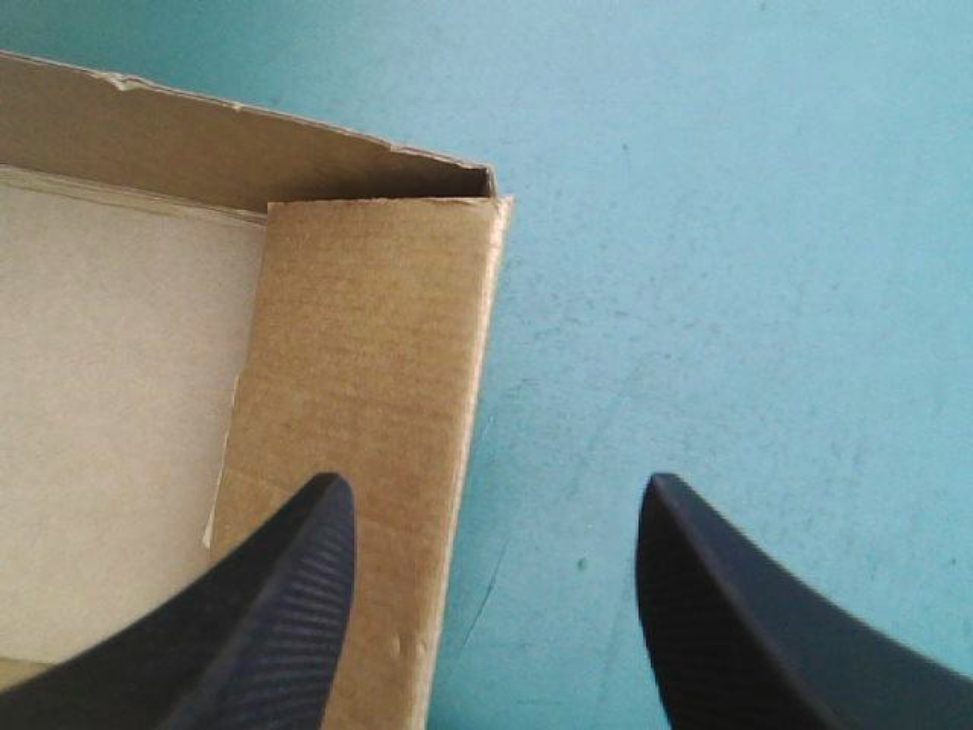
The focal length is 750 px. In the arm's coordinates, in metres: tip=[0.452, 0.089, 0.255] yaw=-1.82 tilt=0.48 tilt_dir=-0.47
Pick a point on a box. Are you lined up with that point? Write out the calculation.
Box: pixel (248, 292)
Spot straight below the gripper: (464, 492)
Offset right in the image ~ -0.072 m
Offset up in the image ~ 0.061 m
Image right, in the arm's axes = (cos(yaw), sin(yaw)) = (cos(-1.82), sin(-1.82)) = (-0.247, -0.969)
Image up, in the arm's axes = (-sin(yaw), cos(yaw)) = (0.969, -0.247)
Move = offset right * image right + offset up * image up = -0.072 * (-0.247, -0.969) + 0.061 * (0.969, -0.247) = (0.077, 0.055) m
Goal = tip + move = (0.452, 0.089) + (0.077, 0.055) = (0.529, 0.144) m
Distance to move = sqrt(0.077**2 + 0.055**2) = 0.095 m
Lined up (within 0.02 m)? 0.095 >= 0.02, so no
